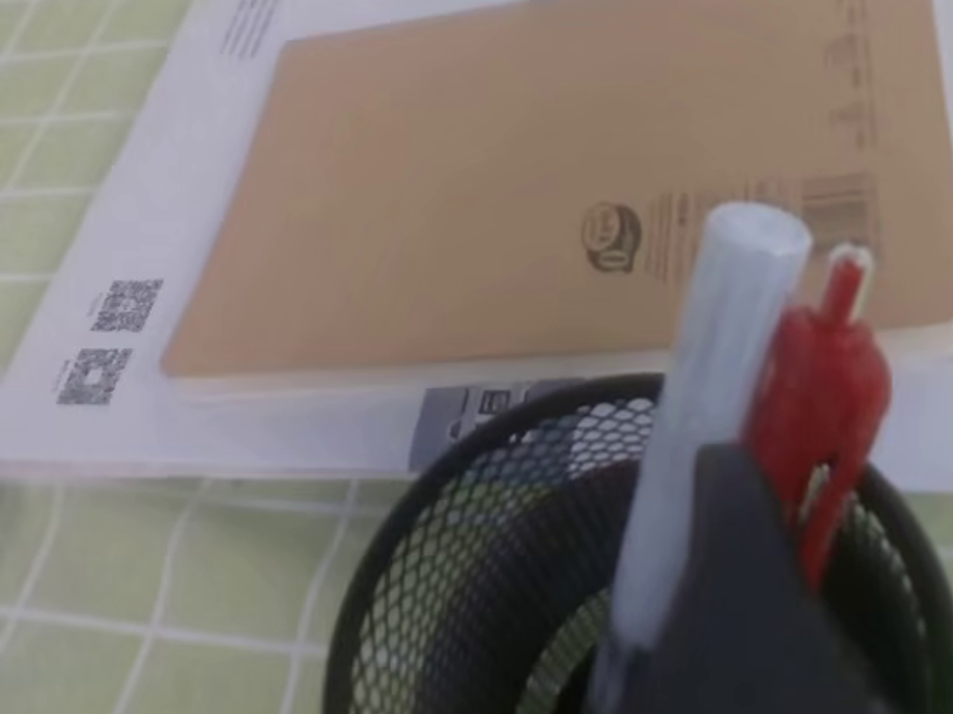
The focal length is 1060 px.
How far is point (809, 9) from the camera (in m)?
0.32
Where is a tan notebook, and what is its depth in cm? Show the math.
Pixel: (485, 183)
Edges: (221, 228), (948, 130)
Size in the image = sqrt((948 - 221)^2 + (228 - 130)^2) = 734 px
Real size ≈ 21.3 cm
Distance = focal length * real size / size in the image = 1060 * 21.3 / 734 = 30.8 cm
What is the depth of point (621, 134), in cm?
30.5
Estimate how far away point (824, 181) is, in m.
0.28
